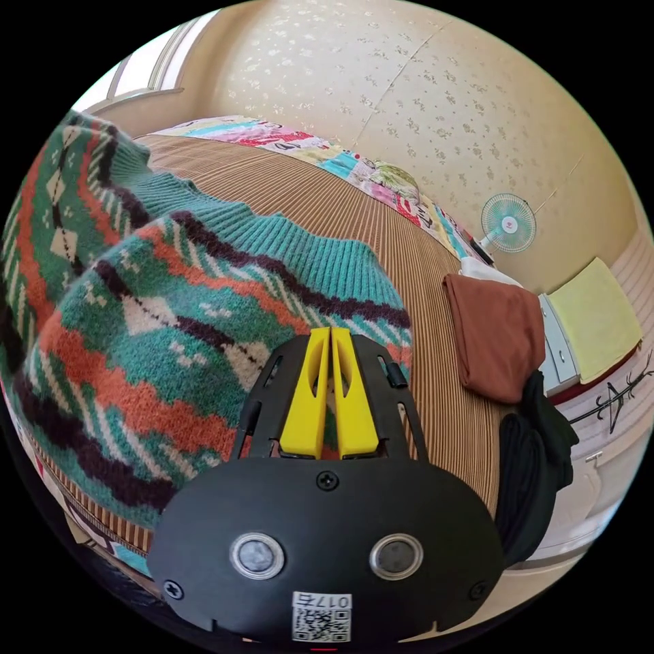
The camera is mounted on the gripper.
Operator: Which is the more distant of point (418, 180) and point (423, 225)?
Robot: point (418, 180)
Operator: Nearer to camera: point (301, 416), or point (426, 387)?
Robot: point (301, 416)
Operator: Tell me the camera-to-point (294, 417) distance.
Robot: 69 mm
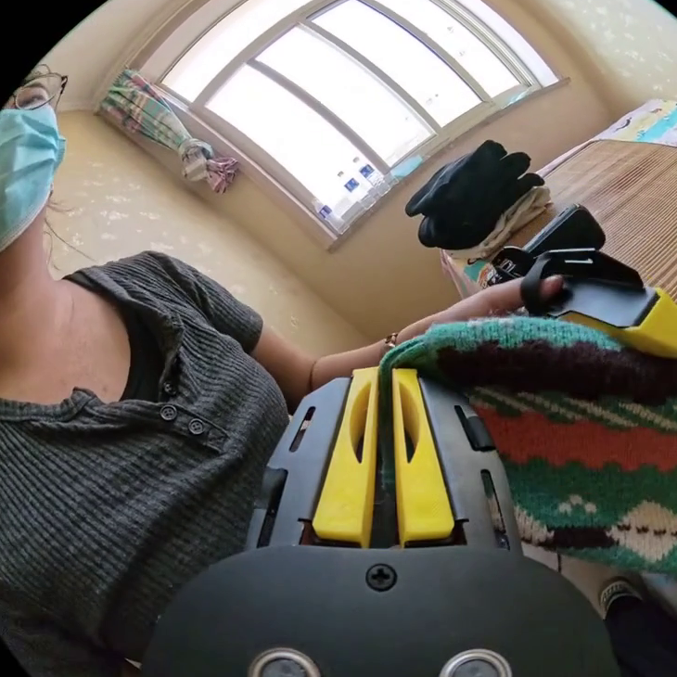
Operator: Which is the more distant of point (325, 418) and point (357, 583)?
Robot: point (325, 418)
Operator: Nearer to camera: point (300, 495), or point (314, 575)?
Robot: point (314, 575)
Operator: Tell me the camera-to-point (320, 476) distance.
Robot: 69 mm
